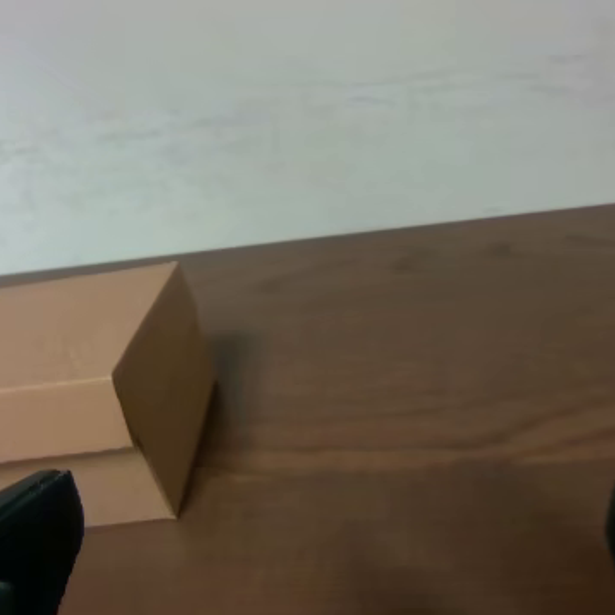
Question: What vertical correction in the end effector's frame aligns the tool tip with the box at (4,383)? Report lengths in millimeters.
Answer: Move 72 mm down.

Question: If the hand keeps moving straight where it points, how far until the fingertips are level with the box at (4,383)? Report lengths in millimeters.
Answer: Around 153 mm to go.

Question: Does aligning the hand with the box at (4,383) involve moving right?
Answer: no

